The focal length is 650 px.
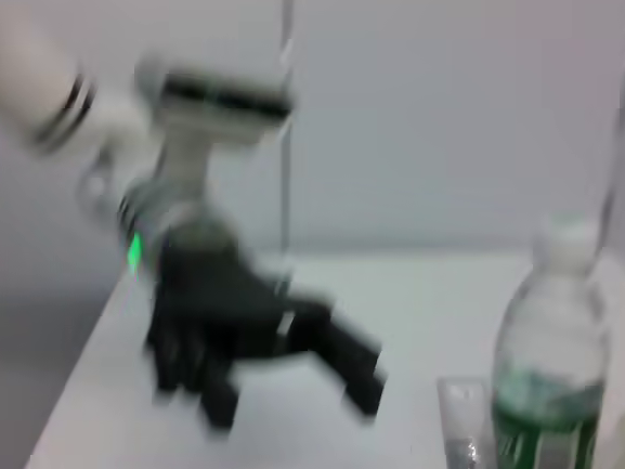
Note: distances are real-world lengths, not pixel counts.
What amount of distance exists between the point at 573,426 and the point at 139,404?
12.46 inches

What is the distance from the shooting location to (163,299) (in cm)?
34.7

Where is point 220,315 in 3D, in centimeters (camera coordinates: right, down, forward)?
(-4.8, 4.2, 34.0)

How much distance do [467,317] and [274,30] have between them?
378mm

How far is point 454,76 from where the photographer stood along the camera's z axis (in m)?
0.762

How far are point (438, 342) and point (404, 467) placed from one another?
0.579ft

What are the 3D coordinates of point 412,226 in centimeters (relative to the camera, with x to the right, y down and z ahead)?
(12.6, -1.0, 83.1)

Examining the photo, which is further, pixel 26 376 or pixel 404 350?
pixel 26 376

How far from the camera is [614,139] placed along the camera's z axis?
2.592 feet

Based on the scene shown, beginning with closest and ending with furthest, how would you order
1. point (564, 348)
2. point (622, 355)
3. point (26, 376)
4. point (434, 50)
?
point (564, 348)
point (622, 355)
point (434, 50)
point (26, 376)

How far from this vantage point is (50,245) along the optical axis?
80.8cm

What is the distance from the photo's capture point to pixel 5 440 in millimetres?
883

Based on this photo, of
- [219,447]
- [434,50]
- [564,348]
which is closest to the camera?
[564,348]

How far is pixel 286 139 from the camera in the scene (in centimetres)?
78.5

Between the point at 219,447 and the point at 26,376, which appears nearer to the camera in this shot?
the point at 219,447

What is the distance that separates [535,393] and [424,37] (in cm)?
50.4

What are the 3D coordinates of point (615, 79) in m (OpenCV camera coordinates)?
(0.350, -0.179, 0.763)

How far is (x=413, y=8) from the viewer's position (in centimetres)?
73.3

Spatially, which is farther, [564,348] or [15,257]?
[15,257]

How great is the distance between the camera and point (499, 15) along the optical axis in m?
0.736

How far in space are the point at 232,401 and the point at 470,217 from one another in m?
0.579

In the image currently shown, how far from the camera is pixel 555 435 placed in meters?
0.347

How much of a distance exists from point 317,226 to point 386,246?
0.091m
